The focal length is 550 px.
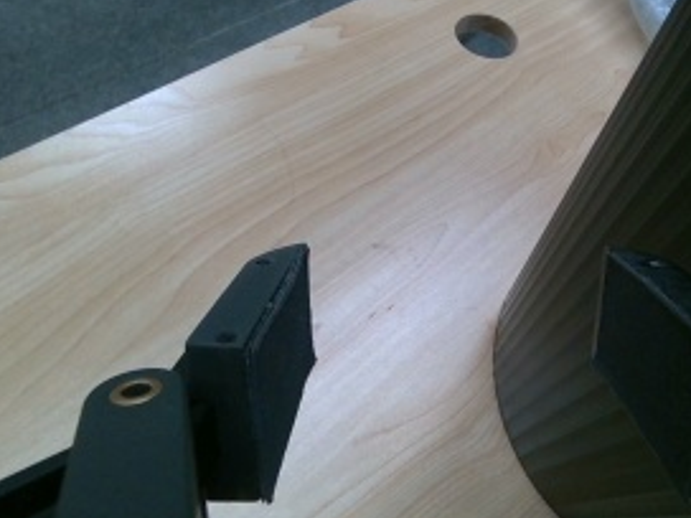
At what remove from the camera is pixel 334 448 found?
26.3 centimetres

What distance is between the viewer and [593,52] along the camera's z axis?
41.1 centimetres

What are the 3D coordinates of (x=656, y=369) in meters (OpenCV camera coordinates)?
(0.047, 0.017, 0.078)

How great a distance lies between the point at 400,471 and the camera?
25.9 cm

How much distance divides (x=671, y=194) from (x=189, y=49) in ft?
4.356

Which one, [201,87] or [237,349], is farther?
[201,87]

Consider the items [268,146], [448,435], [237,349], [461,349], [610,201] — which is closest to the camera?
[237,349]

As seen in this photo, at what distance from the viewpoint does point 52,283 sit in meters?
0.296

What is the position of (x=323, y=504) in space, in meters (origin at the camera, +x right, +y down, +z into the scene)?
(-0.009, 0.110, 0.251)

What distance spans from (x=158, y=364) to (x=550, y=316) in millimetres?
185

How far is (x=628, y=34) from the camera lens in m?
0.427

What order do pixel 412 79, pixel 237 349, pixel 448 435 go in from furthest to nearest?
pixel 412 79
pixel 448 435
pixel 237 349

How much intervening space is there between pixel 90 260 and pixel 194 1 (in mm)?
1261

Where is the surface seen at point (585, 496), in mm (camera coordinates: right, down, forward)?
(98, 97, 216)

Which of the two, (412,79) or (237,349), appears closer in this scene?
(237,349)

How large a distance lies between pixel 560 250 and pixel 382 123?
0.618 ft

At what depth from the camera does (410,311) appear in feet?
0.980

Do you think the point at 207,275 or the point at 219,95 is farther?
the point at 219,95

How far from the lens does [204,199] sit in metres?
0.326

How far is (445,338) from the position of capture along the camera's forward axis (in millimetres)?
292

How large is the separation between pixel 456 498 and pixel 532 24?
0.357 metres

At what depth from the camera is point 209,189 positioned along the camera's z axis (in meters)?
0.329

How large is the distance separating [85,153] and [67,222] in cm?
4.7
